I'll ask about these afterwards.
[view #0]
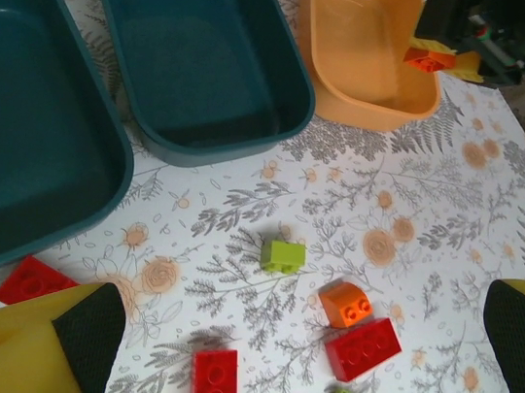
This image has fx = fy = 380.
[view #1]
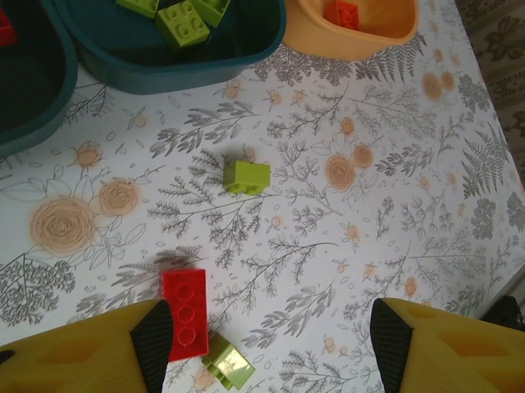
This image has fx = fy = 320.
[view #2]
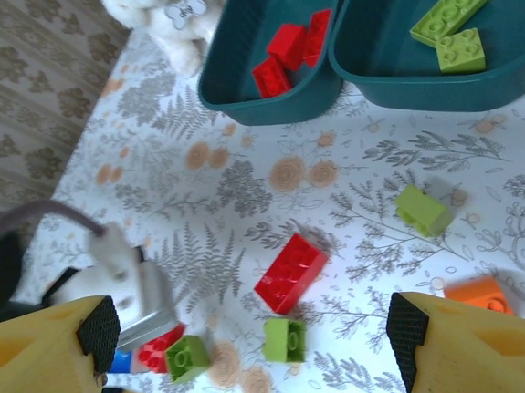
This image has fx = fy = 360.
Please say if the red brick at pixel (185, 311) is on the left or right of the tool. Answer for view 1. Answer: Left.
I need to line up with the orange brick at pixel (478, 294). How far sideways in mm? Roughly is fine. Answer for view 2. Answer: 142 mm right.
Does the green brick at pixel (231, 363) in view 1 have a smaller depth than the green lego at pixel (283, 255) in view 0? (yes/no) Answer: Yes.
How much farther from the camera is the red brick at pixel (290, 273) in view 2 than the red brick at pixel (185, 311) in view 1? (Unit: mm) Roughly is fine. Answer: 68 mm.
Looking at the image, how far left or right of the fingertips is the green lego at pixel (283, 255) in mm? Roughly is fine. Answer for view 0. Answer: 13 mm left.
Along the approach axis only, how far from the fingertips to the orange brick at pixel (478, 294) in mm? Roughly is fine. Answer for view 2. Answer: 97 mm.
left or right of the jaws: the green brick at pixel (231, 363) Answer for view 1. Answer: Left.
